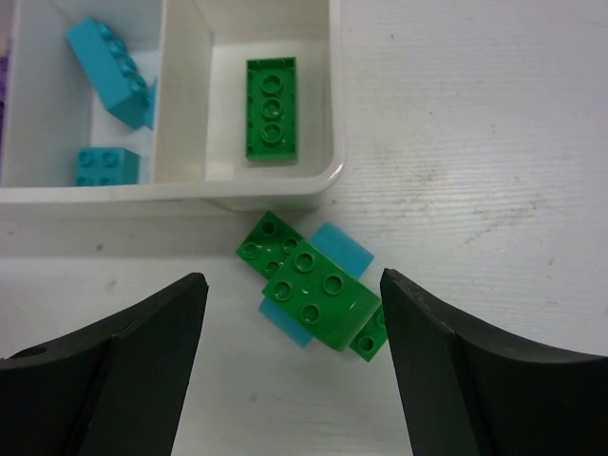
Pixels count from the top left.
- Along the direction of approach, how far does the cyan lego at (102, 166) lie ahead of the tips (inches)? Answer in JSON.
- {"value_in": 3.9}
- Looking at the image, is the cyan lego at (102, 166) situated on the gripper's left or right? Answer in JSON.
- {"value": "left"}
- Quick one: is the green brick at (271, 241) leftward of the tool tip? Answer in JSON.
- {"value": true}
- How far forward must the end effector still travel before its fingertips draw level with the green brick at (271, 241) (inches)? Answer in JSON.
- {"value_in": 1.9}
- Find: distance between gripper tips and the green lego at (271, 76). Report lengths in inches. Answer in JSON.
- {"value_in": 5.5}
